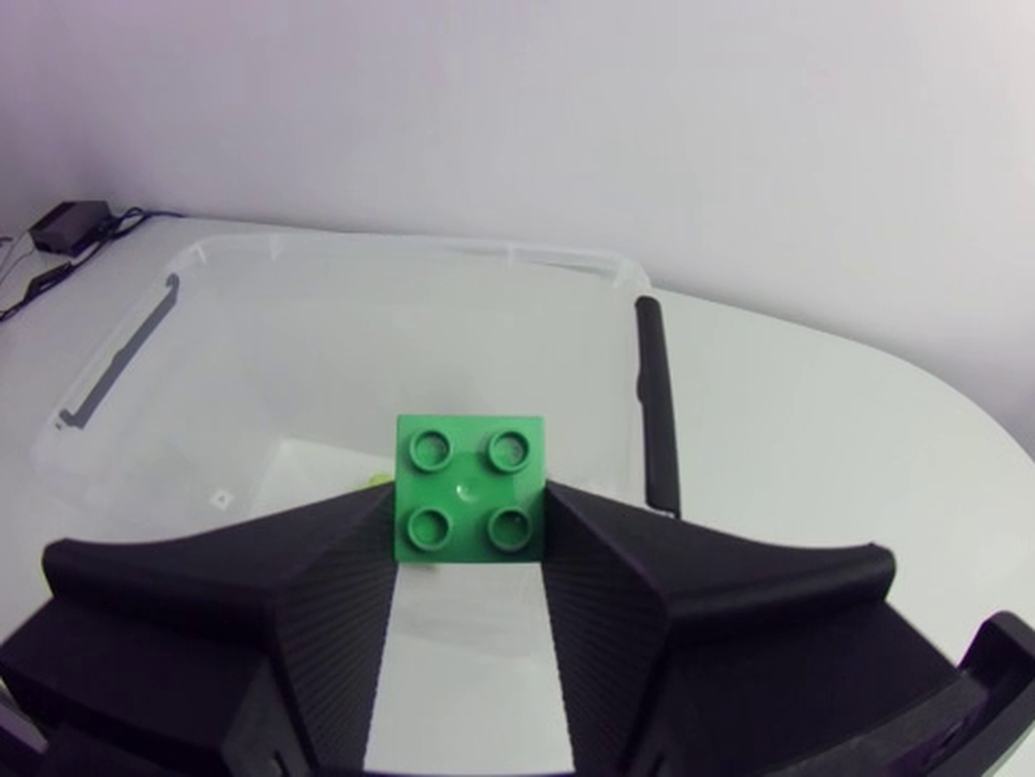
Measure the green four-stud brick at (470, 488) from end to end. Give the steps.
Physical size ≈ 3.0 cm
Edges: (395, 488), (544, 488)
Size in pixels = 544 - 395 = 149 px
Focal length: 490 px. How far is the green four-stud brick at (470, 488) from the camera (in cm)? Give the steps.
Distance = focal length * physical size / size in pixels = 490 * 3.0 / 149 = 9.9 cm
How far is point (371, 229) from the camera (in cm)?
60.4
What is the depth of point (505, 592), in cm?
29.2
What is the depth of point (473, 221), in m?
0.543
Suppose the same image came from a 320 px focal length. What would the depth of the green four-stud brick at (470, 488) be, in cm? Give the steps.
Distance = focal length * physical size / size in pixels = 320 * 3.0 / 149 = 6.4 cm
